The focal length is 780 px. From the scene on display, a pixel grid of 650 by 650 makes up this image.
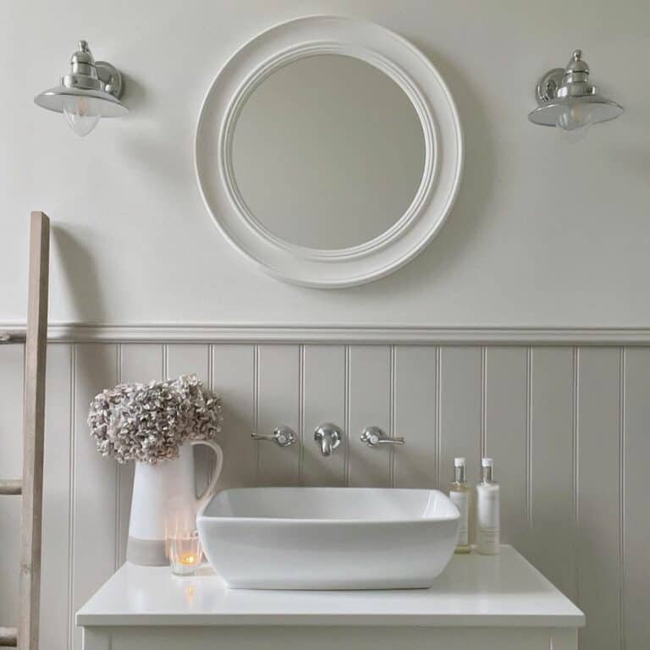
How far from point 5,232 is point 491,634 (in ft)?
4.19

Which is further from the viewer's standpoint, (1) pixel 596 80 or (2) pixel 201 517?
(1) pixel 596 80

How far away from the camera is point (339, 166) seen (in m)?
1.71

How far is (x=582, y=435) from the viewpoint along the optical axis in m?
1.71

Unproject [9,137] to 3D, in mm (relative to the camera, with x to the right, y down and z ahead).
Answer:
(-689, -410, 1712)

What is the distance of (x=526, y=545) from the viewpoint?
1701 mm

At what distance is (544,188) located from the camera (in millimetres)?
1714

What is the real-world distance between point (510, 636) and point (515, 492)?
0.47 m

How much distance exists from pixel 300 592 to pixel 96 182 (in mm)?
967

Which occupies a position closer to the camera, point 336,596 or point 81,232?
point 336,596

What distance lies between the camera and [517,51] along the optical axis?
5.61ft

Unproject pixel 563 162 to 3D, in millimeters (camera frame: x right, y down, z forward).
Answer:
(521, -355, 1715)

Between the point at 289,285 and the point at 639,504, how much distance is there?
90 cm

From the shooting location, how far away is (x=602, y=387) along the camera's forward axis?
1714mm

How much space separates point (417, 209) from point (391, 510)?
2.10 feet

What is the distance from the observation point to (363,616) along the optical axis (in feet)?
4.11

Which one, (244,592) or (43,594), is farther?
(43,594)

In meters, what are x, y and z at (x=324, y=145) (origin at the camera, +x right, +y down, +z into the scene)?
(0.00, -0.39, 1.71)

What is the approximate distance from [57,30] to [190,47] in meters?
0.29

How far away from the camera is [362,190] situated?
5.59 ft

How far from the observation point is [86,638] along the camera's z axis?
1.26m
